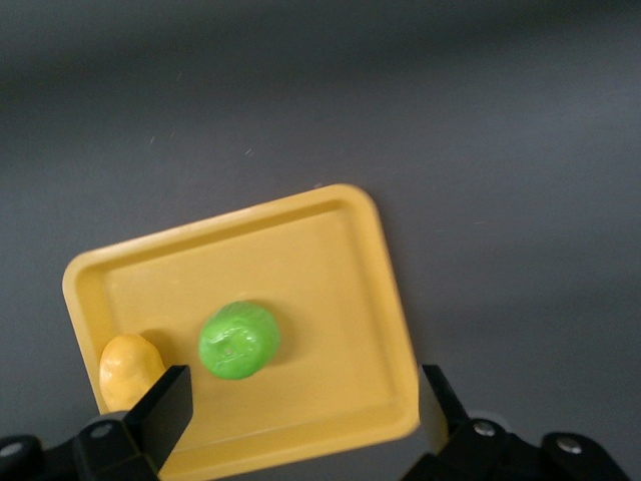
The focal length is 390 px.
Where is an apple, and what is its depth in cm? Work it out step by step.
Location: (238, 340)
Opposite edges: (205, 367), (271, 314)
Apparent span = √((271 − 205)² + (367 − 314)²) = 85 px
True span ≈ 7.7 cm
Depth = focal length × true span / apparent span = 390 × 7.7 / 85 = 35.3 cm
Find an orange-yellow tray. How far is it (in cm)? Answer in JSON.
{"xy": [303, 255], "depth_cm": 41.0}
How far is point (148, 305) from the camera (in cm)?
42.2
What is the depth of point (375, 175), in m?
0.398
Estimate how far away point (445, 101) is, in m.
0.391
